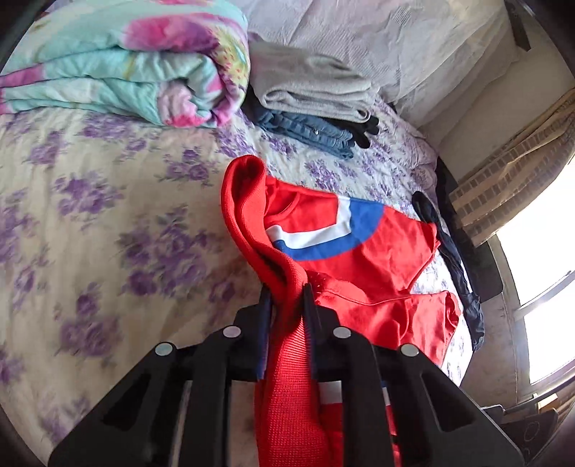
Is the bed at (108, 216) or is pixel (214, 221) the farther one from the camera? Tell me briefly.

It would be pixel (214, 221).

Pixel (127, 96) or pixel (253, 134), farther from camera? Tell me briefly.

Pixel (253, 134) is the farther one.

From this vantage point, how far off is pixel (134, 218)? Tell me briefly.

It's about 13.9 centimeters away.

What's the z-distance of pixel (182, 177) from the camera? Tell me briefly.

It's 17.6 centimeters away.

Along the viewing direction, how far away is pixel (170, 127)? Tell me briefly.

The depth is 19.5 centimeters.

depth of pixel (242, 93)
Tell me briefly.

Close to 20.7 centimeters.

